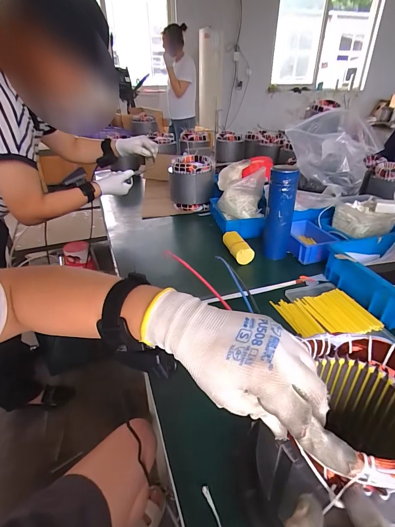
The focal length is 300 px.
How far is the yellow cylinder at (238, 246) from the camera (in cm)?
75.7
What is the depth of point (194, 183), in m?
0.99
